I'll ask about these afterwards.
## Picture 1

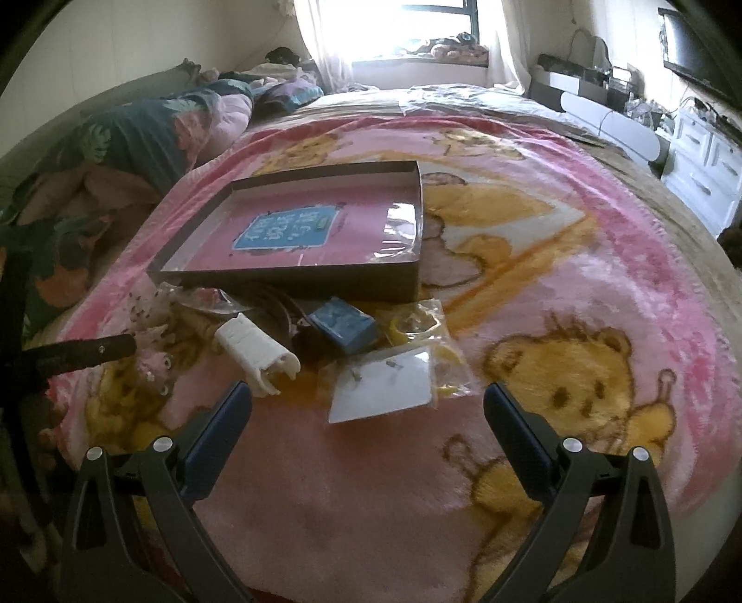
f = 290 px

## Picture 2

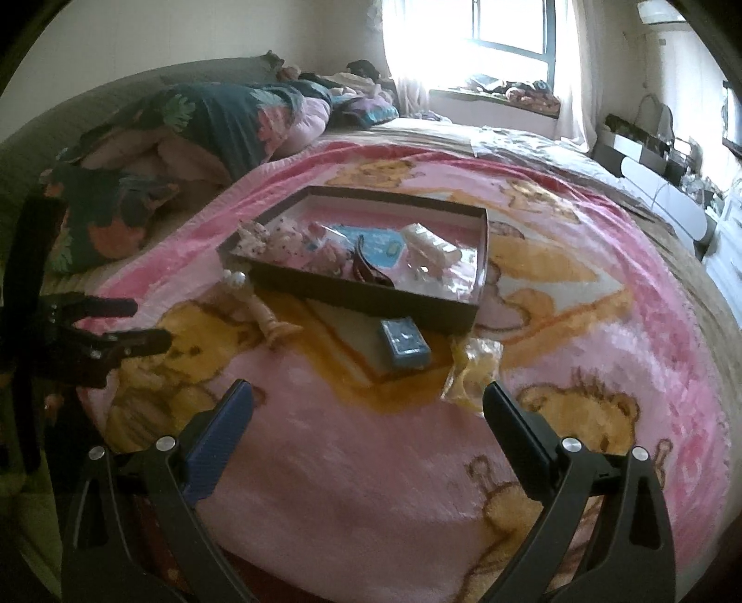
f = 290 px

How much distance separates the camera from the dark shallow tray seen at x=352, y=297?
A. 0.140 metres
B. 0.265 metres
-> B.
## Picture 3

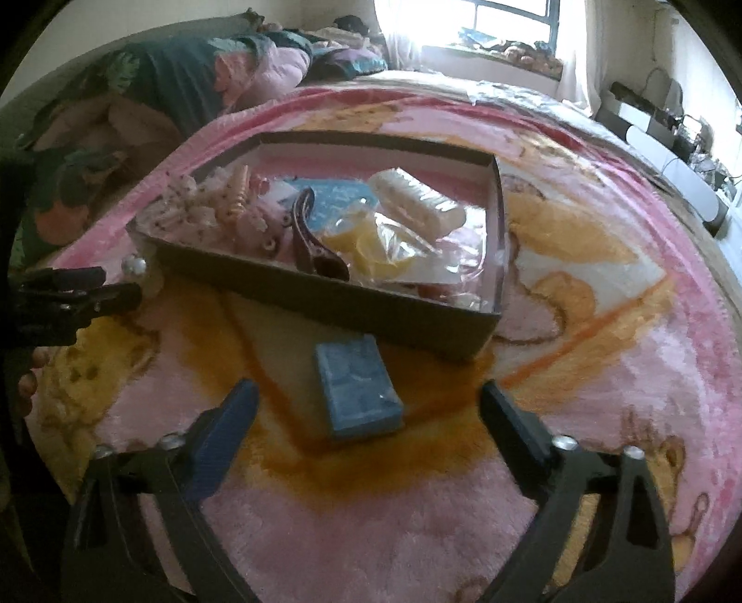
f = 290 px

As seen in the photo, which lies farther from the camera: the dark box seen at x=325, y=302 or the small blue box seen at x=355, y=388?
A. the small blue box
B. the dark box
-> B.
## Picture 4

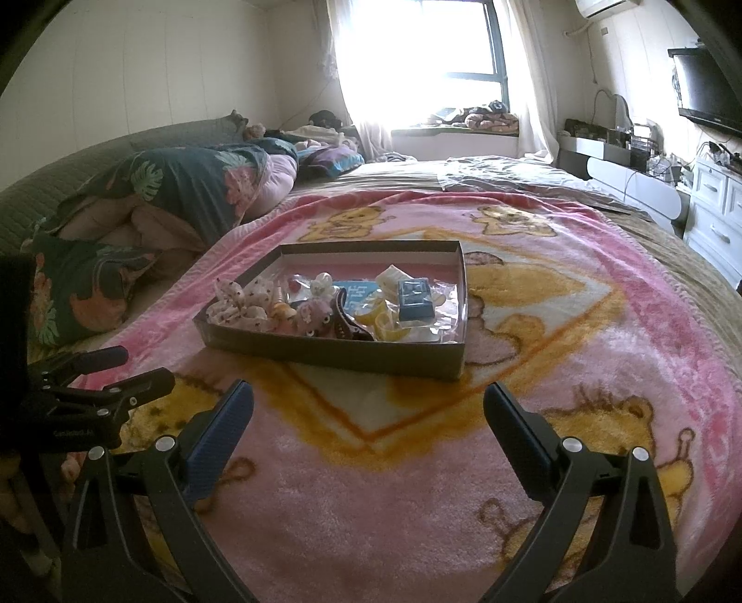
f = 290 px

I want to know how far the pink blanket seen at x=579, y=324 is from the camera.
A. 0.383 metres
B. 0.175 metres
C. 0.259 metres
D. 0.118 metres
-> C.
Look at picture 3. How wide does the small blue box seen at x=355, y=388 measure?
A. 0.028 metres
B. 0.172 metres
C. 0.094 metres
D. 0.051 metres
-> A.
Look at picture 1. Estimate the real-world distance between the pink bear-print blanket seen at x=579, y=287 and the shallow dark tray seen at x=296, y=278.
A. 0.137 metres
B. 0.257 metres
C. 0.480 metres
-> B.
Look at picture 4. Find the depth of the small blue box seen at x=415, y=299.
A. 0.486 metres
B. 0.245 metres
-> B.
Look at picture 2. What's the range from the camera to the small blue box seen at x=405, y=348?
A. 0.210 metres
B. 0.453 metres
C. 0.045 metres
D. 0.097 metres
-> A.
